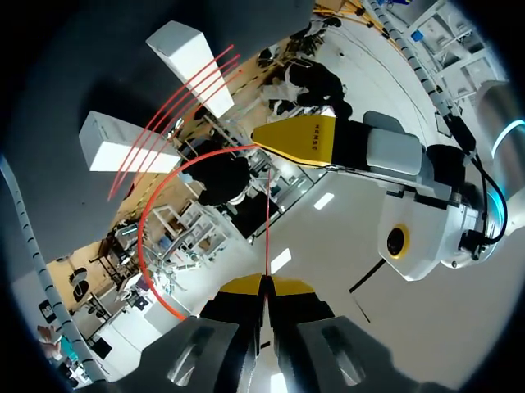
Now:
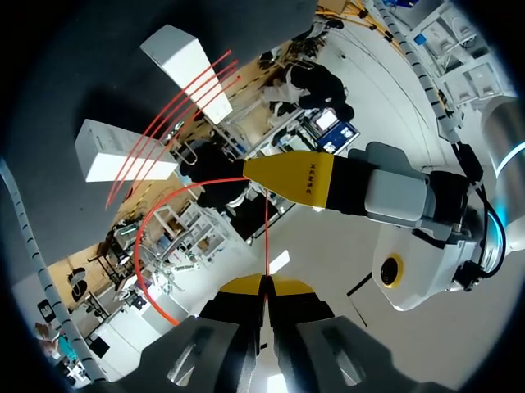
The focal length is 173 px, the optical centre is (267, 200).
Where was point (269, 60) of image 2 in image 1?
[268, 58]
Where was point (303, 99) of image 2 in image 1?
[302, 97]
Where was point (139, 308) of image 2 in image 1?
[141, 308]
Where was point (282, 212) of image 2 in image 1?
[283, 211]
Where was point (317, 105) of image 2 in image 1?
[316, 102]
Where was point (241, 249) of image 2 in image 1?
[242, 248]
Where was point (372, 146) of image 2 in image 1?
[368, 114]
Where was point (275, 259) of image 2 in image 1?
[276, 257]
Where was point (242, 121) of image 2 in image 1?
[242, 120]
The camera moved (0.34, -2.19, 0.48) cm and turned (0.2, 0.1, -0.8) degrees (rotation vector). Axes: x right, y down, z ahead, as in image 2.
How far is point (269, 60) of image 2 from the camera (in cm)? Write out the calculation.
Same point in image 1: (268, 58)
Lens distortion: too large to triangulate
Depth by eye: about 146.7 cm
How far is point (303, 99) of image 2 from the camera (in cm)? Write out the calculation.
Same point in image 1: (302, 97)
Lens distortion: too large to triangulate
Depth by eye: about 145.0 cm
